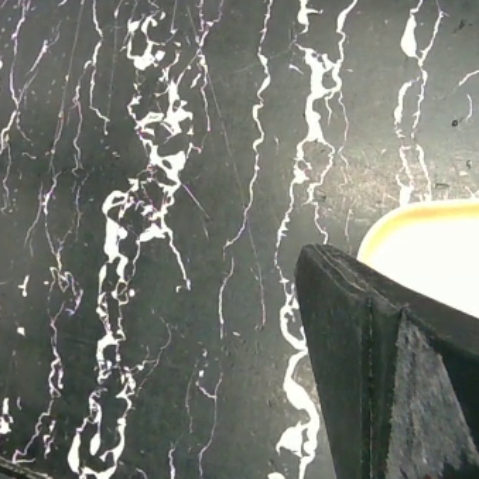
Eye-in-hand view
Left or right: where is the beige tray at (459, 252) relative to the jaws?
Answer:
Right!
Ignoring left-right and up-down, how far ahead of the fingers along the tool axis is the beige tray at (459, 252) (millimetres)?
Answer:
About 90 millimetres.
